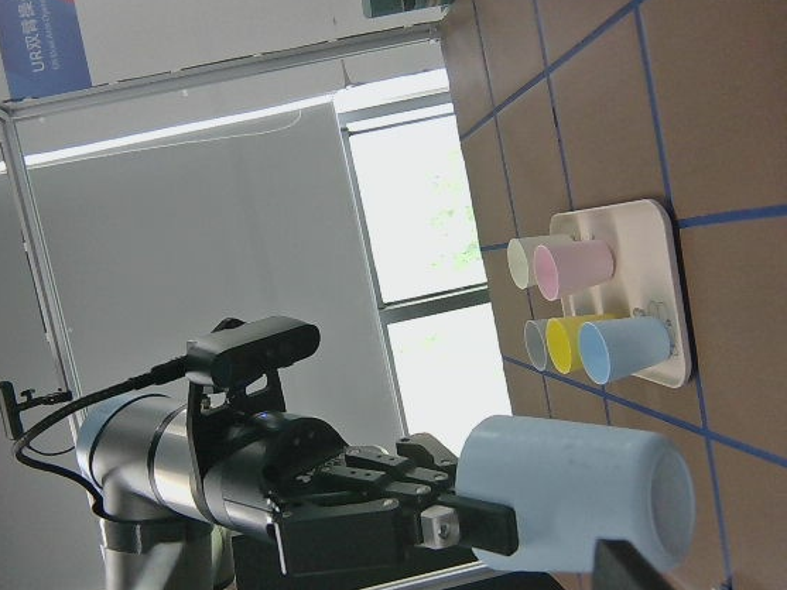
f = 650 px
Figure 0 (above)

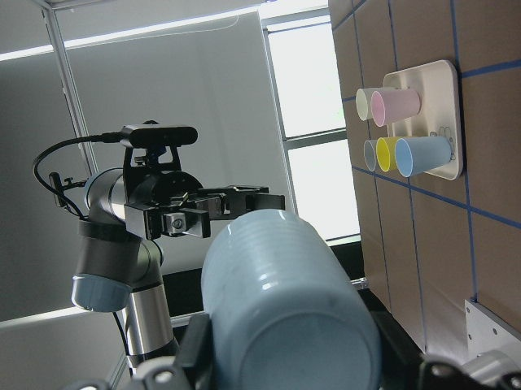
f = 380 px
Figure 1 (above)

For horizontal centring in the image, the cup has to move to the left.
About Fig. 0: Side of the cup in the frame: right.
